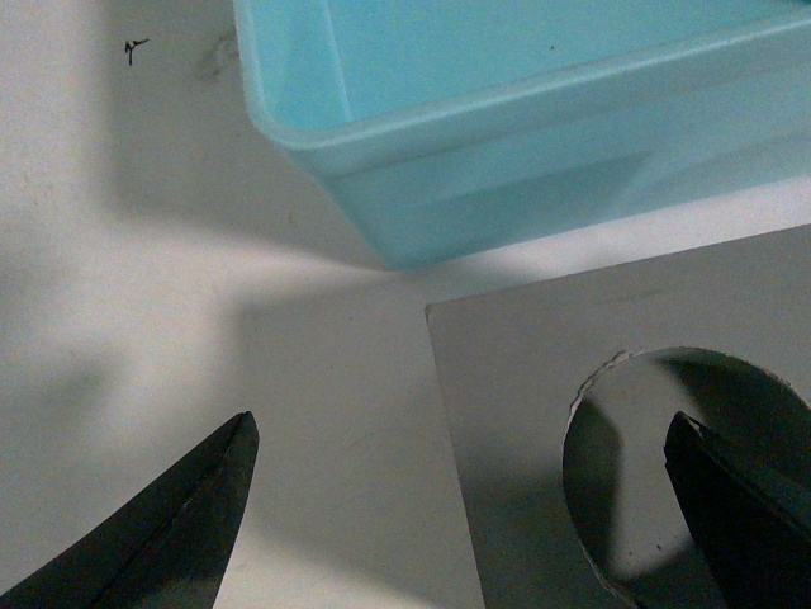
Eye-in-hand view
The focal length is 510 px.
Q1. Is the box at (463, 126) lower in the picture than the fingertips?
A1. no

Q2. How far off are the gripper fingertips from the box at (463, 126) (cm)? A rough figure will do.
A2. 6 cm

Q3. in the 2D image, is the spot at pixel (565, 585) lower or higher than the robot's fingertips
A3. lower

